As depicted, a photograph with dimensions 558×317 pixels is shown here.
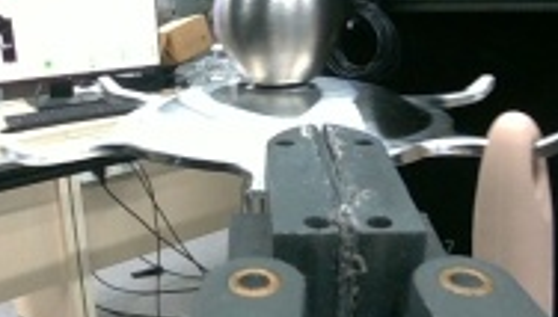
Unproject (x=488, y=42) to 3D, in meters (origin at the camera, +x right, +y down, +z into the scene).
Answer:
(0.393, -0.219, 1.213)

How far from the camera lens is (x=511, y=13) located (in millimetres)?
1165

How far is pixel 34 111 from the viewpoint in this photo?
1.69m

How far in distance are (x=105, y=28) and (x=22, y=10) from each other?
0.23m

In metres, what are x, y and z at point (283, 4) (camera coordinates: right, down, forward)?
(0.001, -0.036, 0.150)

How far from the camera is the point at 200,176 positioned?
1798 mm

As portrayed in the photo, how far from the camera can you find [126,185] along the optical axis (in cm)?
166.0

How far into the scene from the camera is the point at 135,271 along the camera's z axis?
89.61 inches

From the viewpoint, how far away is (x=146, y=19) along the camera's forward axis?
1860 mm

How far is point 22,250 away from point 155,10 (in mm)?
776

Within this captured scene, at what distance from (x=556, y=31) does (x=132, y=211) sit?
1.10 m

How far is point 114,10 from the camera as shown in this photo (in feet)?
5.91

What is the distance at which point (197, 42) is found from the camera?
6.748 feet

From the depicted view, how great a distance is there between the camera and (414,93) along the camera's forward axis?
1.35 meters

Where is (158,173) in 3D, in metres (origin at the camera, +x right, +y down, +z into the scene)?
(-0.319, 0.038, 1.701)

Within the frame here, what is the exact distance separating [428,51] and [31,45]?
3.477ft
